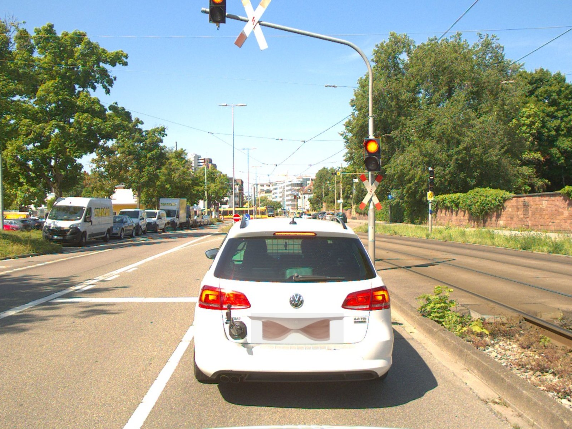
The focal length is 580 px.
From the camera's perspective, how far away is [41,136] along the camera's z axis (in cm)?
3399

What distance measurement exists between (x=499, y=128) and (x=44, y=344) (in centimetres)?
5124

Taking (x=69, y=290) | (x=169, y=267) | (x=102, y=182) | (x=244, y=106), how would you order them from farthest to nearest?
1. (x=244, y=106)
2. (x=102, y=182)
3. (x=169, y=267)
4. (x=69, y=290)

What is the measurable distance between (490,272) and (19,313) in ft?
31.4

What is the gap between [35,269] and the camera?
1640cm

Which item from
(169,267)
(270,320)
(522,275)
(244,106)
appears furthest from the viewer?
(244,106)

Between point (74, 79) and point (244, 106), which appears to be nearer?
point (74, 79)

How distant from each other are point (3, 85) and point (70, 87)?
1037 cm

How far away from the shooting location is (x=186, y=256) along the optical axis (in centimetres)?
2028

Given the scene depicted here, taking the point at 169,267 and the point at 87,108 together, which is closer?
the point at 169,267

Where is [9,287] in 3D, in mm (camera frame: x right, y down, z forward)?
(-5883, 1474, 12259)

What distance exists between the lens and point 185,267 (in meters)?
16.2

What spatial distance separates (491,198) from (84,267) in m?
27.8

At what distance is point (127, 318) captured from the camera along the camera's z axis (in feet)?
27.4

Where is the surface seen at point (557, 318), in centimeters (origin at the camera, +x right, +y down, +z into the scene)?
(347, 127, 741)

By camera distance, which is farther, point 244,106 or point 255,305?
point 244,106

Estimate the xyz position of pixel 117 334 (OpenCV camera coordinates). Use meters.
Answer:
(-2.10, 1.43, 7.17)

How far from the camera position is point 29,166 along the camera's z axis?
36412mm

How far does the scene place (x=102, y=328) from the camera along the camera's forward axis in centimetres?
761

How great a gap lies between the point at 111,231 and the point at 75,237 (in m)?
5.19

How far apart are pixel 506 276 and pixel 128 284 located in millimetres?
7999

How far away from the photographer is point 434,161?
2036 inches

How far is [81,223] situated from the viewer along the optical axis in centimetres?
2994
